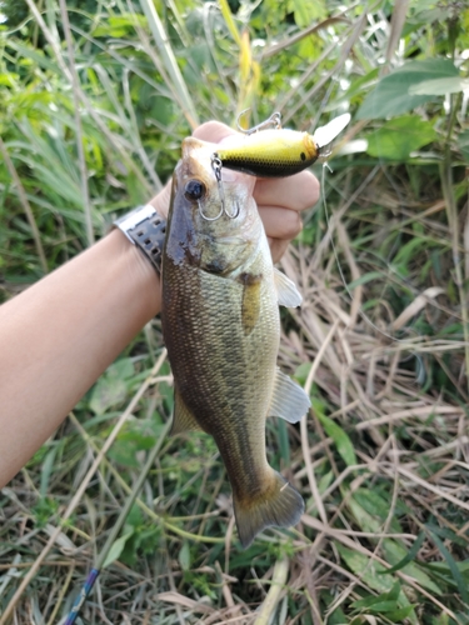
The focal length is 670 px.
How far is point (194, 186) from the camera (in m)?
0.369
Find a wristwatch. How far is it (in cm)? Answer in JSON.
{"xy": [145, 231], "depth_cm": 45.9}
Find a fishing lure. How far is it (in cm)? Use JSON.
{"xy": [278, 148], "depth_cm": 34.2}
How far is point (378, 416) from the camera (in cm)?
53.6
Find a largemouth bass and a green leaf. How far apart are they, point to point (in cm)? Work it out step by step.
Largemouth bass: at (229, 333), depth ≈ 38.0 cm
Green leaf: at (400, 86), depth ≈ 48.5 cm
Difference across the image ≈ 21.5 cm
Depth difference = 48.5 − 38.0 = 10.5 cm
Straight-line distance = √(difference across the image² + depth difference²) = √(21.5² + 10.5²) = 23.9 cm
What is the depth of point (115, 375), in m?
0.549
